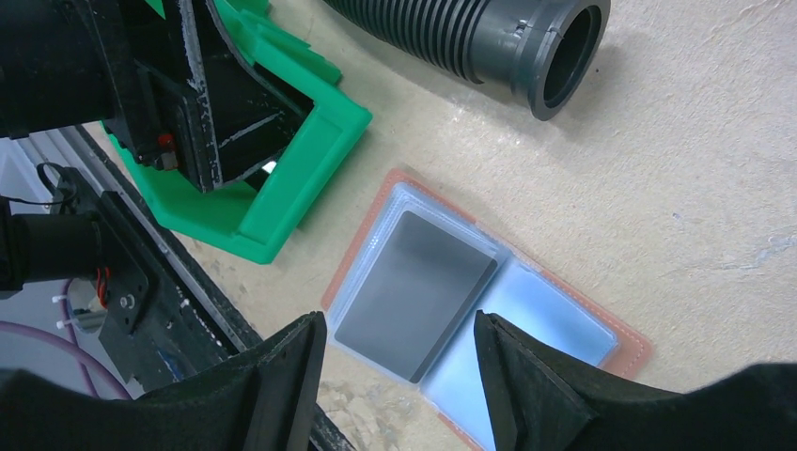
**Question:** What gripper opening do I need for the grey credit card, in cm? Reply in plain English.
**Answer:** The true width of the grey credit card is 6cm.

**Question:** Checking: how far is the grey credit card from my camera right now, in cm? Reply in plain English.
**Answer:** From where the picture was taken, the grey credit card is about 21cm away.

